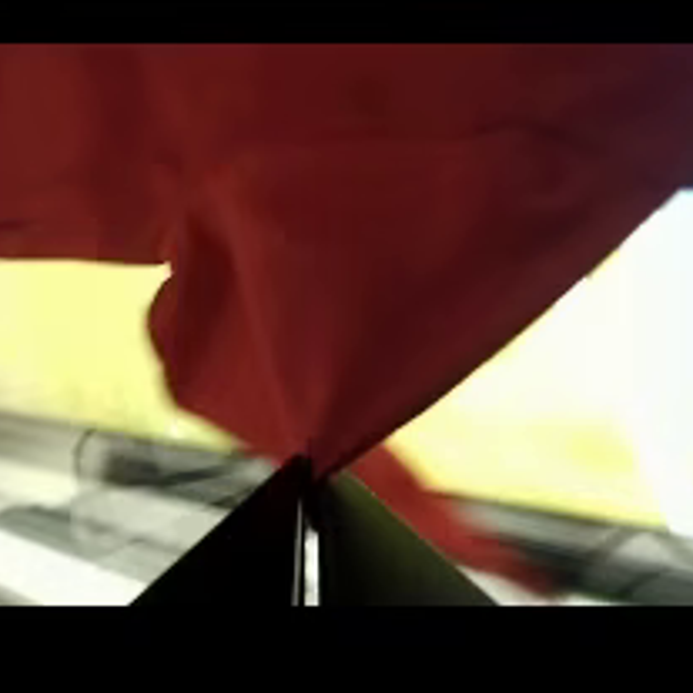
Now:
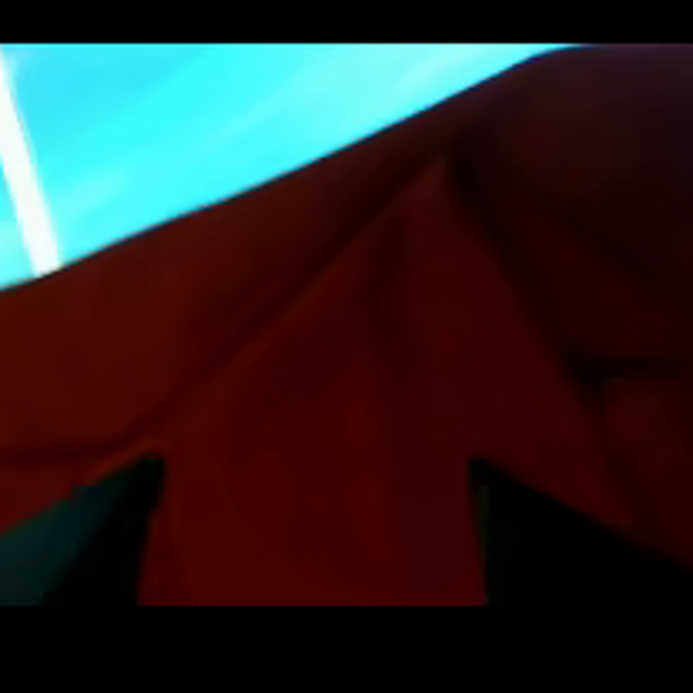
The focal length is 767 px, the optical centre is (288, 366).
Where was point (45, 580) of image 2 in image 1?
on the gripper
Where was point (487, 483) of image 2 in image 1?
on the gripper
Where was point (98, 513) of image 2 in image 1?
on the gripper
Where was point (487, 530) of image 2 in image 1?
on the gripper
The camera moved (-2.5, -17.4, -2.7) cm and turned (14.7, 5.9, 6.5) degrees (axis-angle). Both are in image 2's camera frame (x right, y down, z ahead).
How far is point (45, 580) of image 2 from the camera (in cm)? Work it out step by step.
Same point in image 1: it moves with the camera, so can't triangulate
Depth by eye ≈ 13.8 cm
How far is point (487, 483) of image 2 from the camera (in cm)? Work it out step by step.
Same point in image 1: it moves with the camera, so can't triangulate
Depth by eye ≈ 17.9 cm
